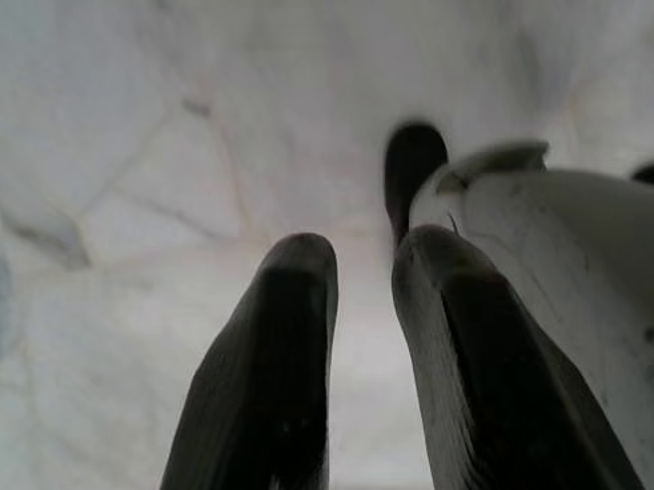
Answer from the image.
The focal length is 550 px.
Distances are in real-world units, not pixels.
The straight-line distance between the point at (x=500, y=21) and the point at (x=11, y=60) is 568 millimetres.
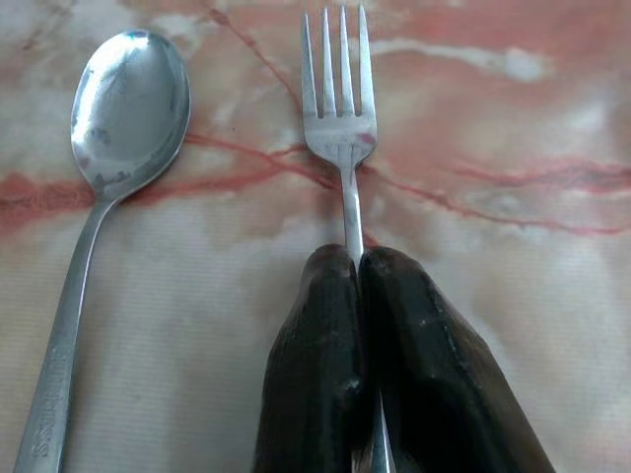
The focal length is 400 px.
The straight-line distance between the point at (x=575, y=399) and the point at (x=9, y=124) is 203 millimetres.
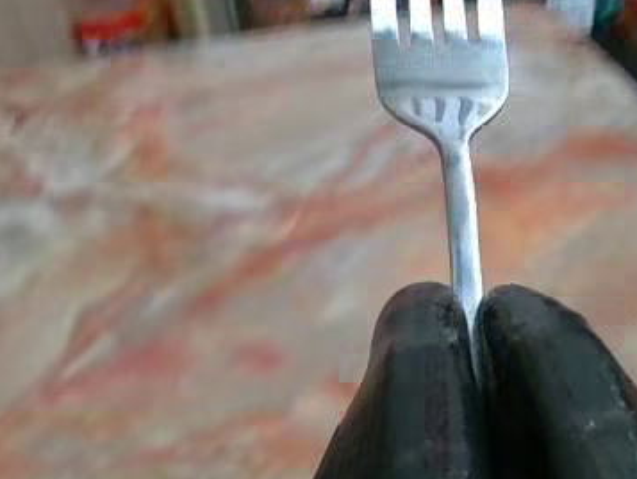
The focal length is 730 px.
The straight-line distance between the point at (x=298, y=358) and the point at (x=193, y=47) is 560 millimetres.
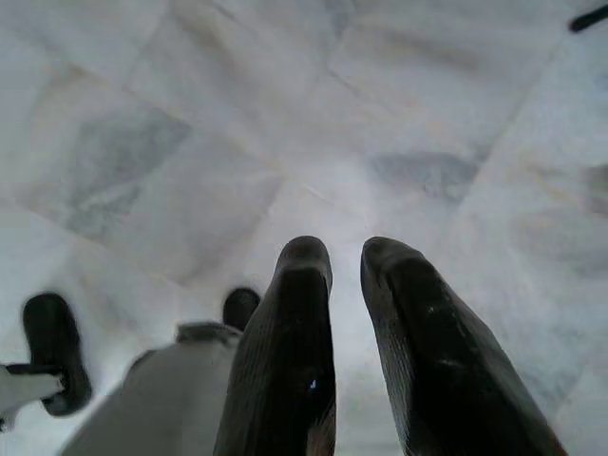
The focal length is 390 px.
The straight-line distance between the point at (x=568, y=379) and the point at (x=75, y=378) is 851 millimetres.
